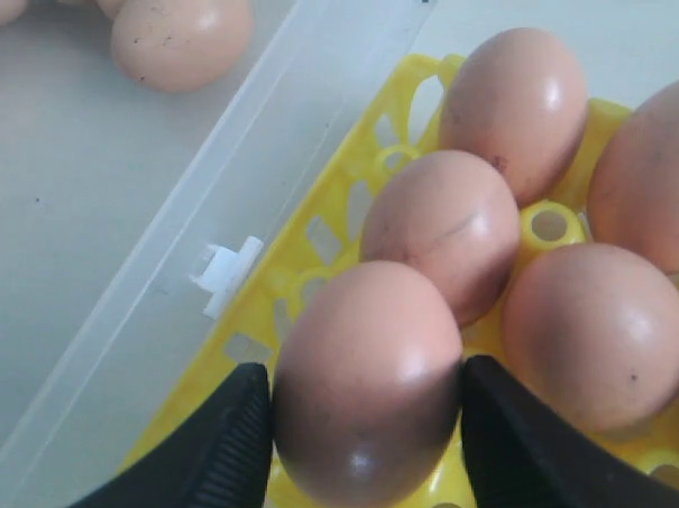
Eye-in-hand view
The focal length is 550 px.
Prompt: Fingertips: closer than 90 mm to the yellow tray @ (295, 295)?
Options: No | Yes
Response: Yes

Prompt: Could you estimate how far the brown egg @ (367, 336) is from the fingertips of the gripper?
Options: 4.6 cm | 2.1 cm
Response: 2.1 cm

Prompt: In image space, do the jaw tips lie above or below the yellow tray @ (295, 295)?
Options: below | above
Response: below

